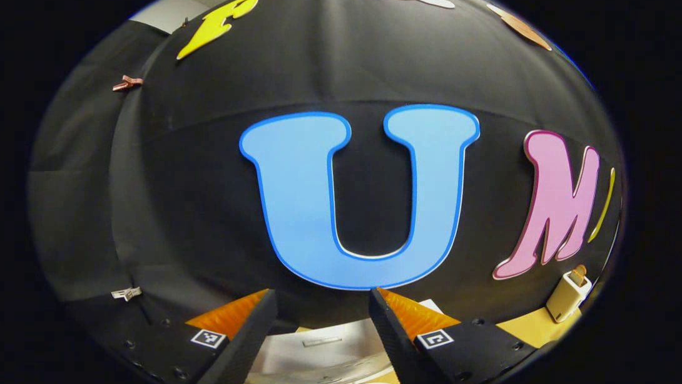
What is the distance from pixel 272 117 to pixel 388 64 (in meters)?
0.192

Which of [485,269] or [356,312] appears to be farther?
[356,312]

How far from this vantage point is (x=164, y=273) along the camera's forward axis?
12.97 inches

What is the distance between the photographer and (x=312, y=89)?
250mm

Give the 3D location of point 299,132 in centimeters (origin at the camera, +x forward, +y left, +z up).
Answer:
(26.4, 5.7, 9.5)

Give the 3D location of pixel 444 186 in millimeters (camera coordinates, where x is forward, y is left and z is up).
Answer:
(250, -143, 10)

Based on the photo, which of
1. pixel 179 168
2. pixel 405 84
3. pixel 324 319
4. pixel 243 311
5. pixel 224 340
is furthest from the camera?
pixel 324 319

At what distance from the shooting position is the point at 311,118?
0.846 feet

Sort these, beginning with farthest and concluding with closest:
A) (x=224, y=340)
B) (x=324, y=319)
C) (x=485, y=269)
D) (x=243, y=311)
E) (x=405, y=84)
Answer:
(x=324, y=319) → (x=485, y=269) → (x=405, y=84) → (x=243, y=311) → (x=224, y=340)

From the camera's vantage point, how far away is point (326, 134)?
0.260m

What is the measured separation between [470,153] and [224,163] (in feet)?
1.244

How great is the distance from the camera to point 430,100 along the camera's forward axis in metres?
0.229

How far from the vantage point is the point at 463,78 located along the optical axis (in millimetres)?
211

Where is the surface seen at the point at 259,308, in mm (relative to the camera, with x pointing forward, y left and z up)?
(100, 51, -85)

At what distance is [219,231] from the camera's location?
0.322 metres

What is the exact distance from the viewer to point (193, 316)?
34.6 centimetres

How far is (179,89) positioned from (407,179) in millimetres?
507

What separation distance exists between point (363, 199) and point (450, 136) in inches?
6.22

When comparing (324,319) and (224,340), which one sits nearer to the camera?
(224,340)

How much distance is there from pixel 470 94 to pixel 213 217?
1.626ft

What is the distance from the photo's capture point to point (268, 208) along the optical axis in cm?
29.4

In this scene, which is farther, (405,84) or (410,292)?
(410,292)

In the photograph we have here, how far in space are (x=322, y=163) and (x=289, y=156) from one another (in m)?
0.050
